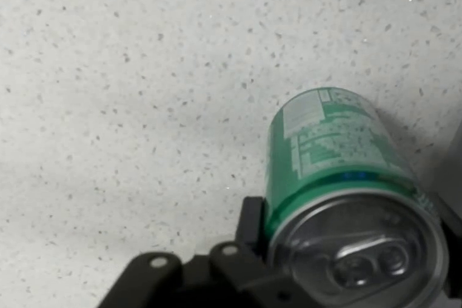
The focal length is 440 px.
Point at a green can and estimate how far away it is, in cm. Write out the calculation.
Pixel: (354, 236)
Endpoints: (266, 211), (424, 195)
Size in pixels = √((424 - 266)² + (211 - 195)²) = 159 px
Physical size ≈ 4.9 cm
Depth = focal length · physical size / size in pixels = 440 · 4.9 / 159 = 13.6 cm
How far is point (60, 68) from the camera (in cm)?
21.8
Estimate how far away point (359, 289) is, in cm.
13.9
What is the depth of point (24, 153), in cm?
24.1
